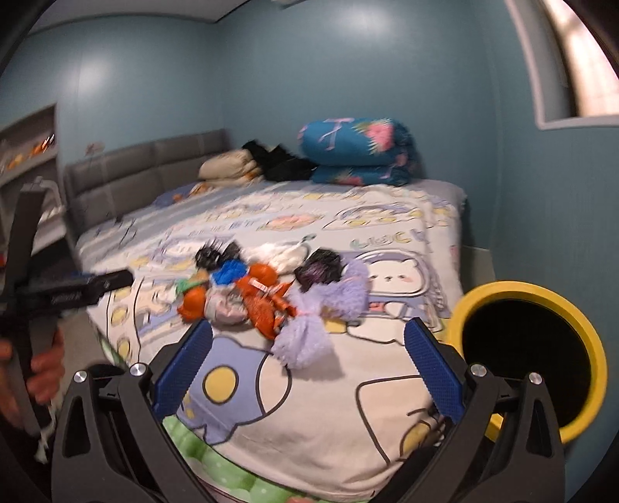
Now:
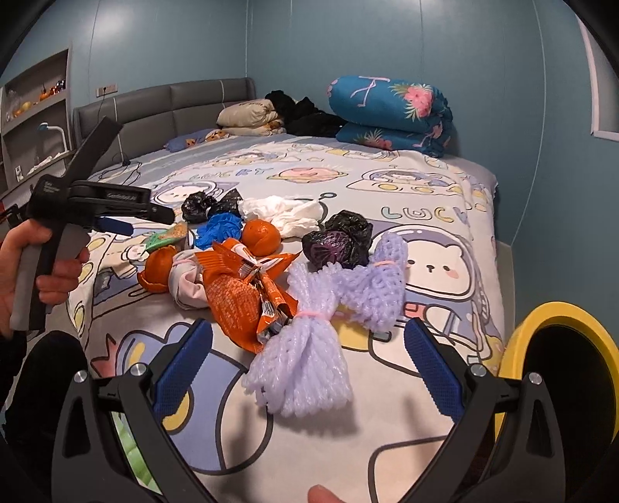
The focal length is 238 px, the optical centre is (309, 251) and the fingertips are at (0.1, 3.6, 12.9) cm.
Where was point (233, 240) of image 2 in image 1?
[247, 277]
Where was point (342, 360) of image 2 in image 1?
[328, 337]
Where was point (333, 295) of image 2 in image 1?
[318, 301]
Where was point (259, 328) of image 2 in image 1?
[275, 325]
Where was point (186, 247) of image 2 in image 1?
[211, 286]
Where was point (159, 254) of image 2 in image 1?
[194, 293]
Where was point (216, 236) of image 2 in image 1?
[231, 277]
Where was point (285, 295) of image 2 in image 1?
[288, 305]
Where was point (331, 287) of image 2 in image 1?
[316, 297]
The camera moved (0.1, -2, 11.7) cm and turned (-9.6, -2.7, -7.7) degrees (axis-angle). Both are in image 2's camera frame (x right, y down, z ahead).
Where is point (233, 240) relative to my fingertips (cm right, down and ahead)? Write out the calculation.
Same point in image 1: (247, 277)
Lens distortion: small
With the camera's turn undone = (247, 277) rotated by (9.6, 2.7, 7.7) degrees = (259, 229)
Parallax in x = 259 − 233 = 26 px
Pixels from centre = 259 − 309 = -50 px
Depth = (focal length × move right − pixels from centre × move ahead) / parallax = (238 × 0.1 − (-50) × 11.7) / 26 = (23.8 − (-585)) / 26 = 608.8 / 26 = 23.4 cm
Right of the camera ≈ -7.7 cm
Down from the camera ≈ -1.1 cm
Offset = (right, down, depth) − fingertips = (-7.7, -1.1, 23.4) − (0.1, 3.6, 12.9) = (-7.8, -4.7, 10.5) cm
Between the fingers? no
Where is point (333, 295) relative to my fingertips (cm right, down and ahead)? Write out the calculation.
Same point in image 1: (318, 301)
Lens distortion: small
With the camera's turn undone = (318, 301) rotated by (9.6, 2.7, 7.7) degrees = (325, 262)
Parallax in y = 262 − 295 = -33 px
Pixels from centre = 262 − 251 = 11 px
Depth = (focal length × move down − pixels from centre × move ahead) / parallax = (238 × (-2) − 11 × 11.7) / (-33) = (-476 − 128.7) / (-33) = -604.7 / (-33) = 18.3 cm
Right of the camera = (x − centre x) × depth / focal length = (333 − 309) × 18.3 / 238 = 1.8 cm
Down from the camera = (y − centre y) × depth / focal length = (295 − 251) × 18.3 / 238 = 3.4 cm
Offset = (right, down, depth) − fingertips = (1.8, 3.4, 18.3) − (0.1, 3.6, 12.9) = (1.7, -0.2, 5.4) cm
Between the fingers? no
